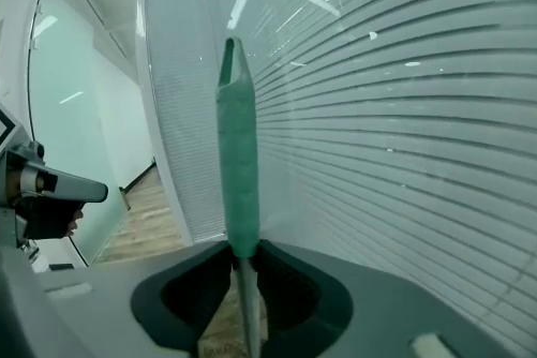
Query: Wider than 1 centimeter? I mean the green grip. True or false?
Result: true
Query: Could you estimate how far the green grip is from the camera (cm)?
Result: Approximately 8.5 centimeters.
